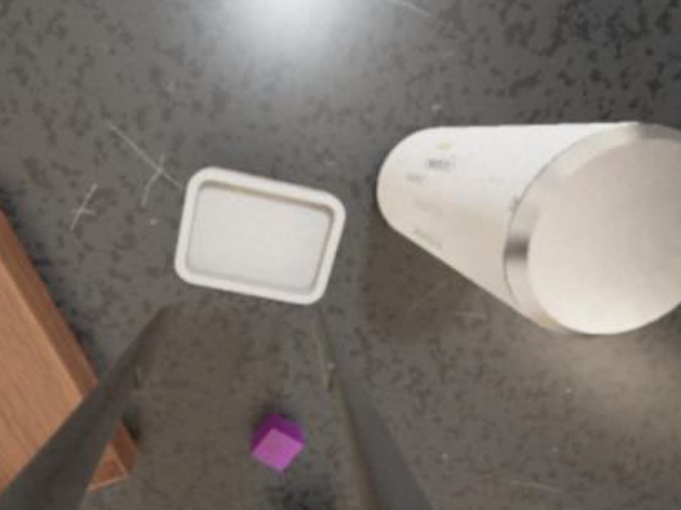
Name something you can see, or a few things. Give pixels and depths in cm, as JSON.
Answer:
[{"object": "block", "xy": [275, 441], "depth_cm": 25.4}, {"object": "can", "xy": [564, 217], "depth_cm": 11.5}, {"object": "tray", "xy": [257, 235], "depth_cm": 21.5}]

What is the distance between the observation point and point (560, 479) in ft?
1.13

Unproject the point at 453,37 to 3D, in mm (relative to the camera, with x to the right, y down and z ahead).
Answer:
(60, -123, 208)

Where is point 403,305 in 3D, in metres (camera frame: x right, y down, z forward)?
(0.038, 0.031, 0.258)

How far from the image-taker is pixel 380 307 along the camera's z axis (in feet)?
0.83

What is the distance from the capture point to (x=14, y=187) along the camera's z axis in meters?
0.17

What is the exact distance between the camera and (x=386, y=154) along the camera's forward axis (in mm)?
221

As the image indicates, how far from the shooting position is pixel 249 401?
25.6 centimetres

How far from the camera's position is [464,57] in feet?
0.70

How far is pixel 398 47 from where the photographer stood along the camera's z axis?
0.663 ft

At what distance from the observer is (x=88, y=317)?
0.685 feet
